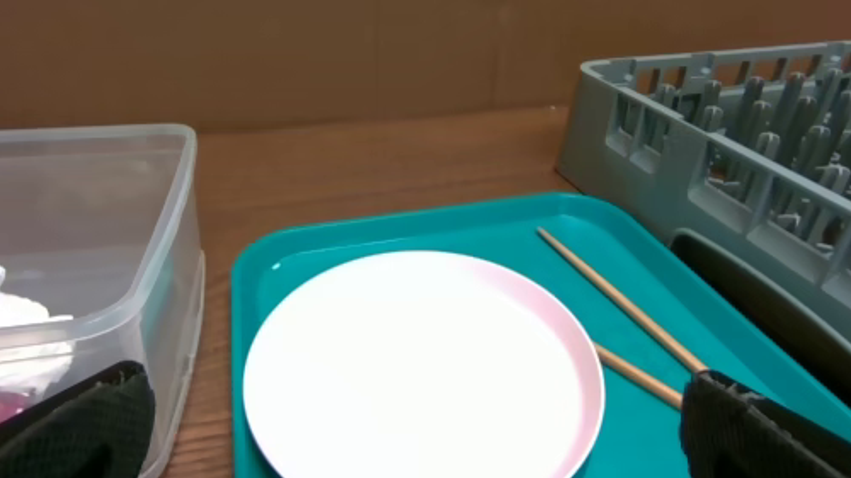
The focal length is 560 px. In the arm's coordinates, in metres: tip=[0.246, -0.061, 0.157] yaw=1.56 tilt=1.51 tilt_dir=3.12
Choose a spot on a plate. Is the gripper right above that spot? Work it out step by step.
Plate: at (419, 375)
Spot straight below the gripper: below the image
Gap right in the image ≈ 0.008 m
Gap up in the image ≈ 0.151 m
Image right, in the arm's axes = (cos(yaw), sin(yaw)) = (cos(1.56), sin(1.56)) = (0.011, 1.000)
Image up, in the arm's axes = (-sin(yaw), cos(yaw)) = (-1.000, 0.011)
Move = gap right × image right + gap up × image up = 0.008 × (0.011, 1.000) + 0.151 × (-1.000, 0.011) = (-0.151, 0.010) m
New position = tip + move = (0.246, -0.061) + (-0.151, 0.010) = (0.095, -0.051) m
Distance to move = √((-0.151)² + 0.010²) = 0.151 m
Lined up (within 0.02 m)? 0.151 ≥ 0.02, so no
